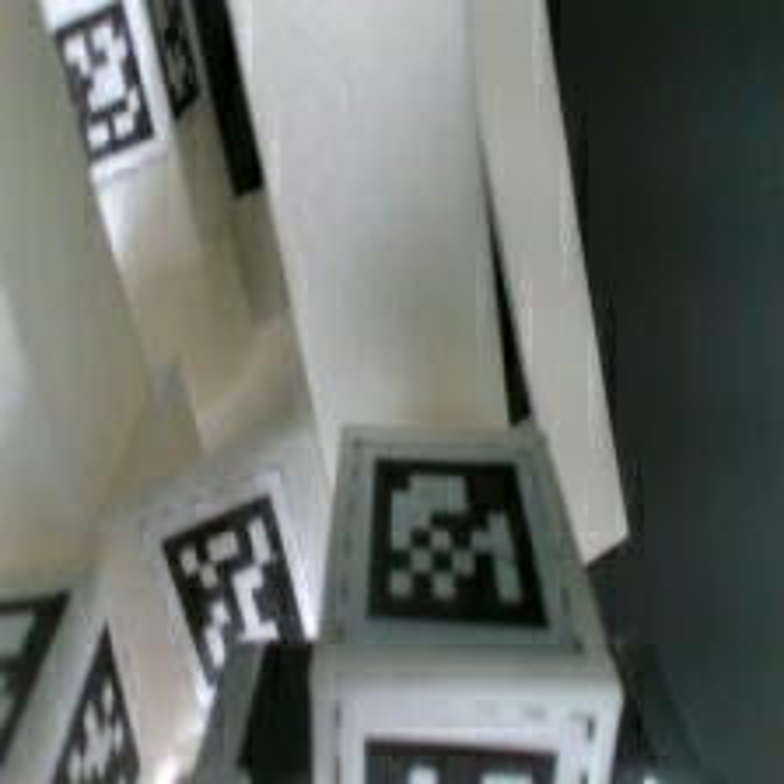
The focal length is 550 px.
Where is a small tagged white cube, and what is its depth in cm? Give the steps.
Position in the image: (463, 642)
Edge pixels: (327, 605), (593, 605)
Size in pixels = 593 − 327 = 266 px
Real size ≈ 3.1 cm
Distance from the camera = focal length × real size ÷ size in pixels = 550 × 3.1 ÷ 266 = 6.4 cm
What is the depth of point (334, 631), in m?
0.06
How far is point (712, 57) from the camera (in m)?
0.18
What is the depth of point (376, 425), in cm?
9.1
